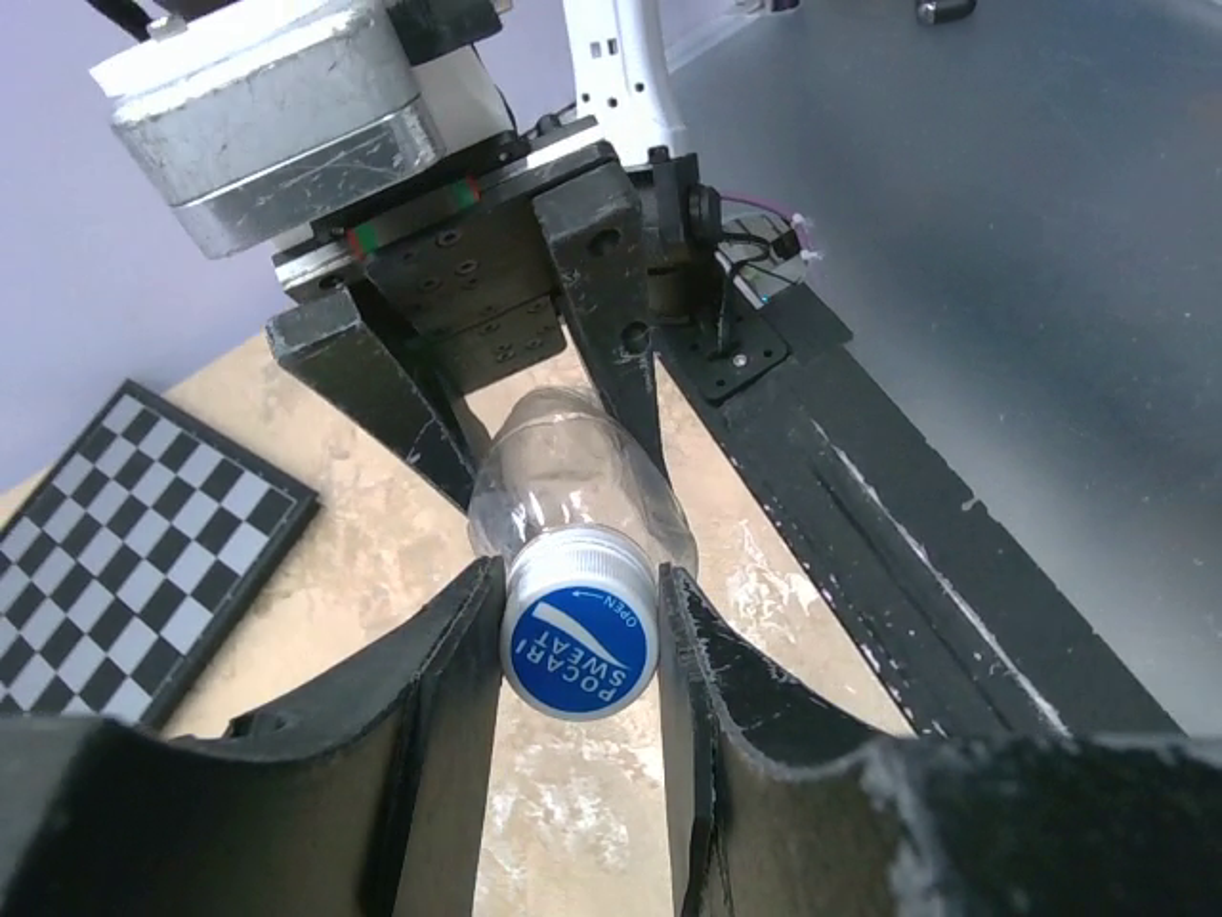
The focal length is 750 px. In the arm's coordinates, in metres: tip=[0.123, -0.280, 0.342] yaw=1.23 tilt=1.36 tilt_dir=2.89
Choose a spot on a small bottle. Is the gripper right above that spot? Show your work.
Small bottle: pixel (566, 564)
Going straight down, the gripper lands at: (582, 587)
Offset right in the image ≈ 0.004 m
Offset up in the image ≈ -0.002 m
Image right, in the arm's axes = (cos(yaw), sin(yaw)) = (cos(1.23), sin(1.23)) = (0.334, 0.942)
Image up, in the arm's axes = (-sin(yaw), cos(yaw)) = (-0.942, 0.334)
Move = offset right * image right + offset up * image up = 0.004 * (0.334, 0.942) + (-0.002) * (-0.942, 0.334) = (0.003, 0.003) m
New position = tip + move = (0.123, -0.280) + (0.003, 0.003) = (0.126, -0.277) m
Distance to move = sqrt(0.003^2 + 0.003^2) = 0.004 m
Lined up (within 0.02 m)? 0.004 < 0.02, so yes
